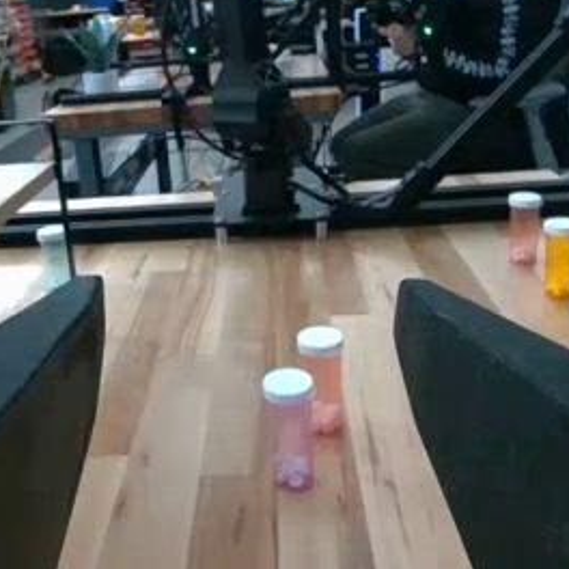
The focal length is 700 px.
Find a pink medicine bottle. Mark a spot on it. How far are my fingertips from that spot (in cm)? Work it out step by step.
Where the fingertips would meet: at (265, 313), depth: about 11.0 cm
Pink medicine bottle: at (289, 389), depth: about 35.8 cm
Forward = object depth - fingertip depth = 35.8 - 11.0 = 24.8 cm
Right of the fingertips: about 3.6 cm
Down from the fingertips: about 8.2 cm
Distance = sqrt(forward^2 + right^2 + down^2) = sqrt(24.8^2 + 3.6^2 + 8.2^2) = 26.4 cm
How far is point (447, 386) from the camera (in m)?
0.090
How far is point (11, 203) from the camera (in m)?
0.439
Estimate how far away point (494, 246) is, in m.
0.672
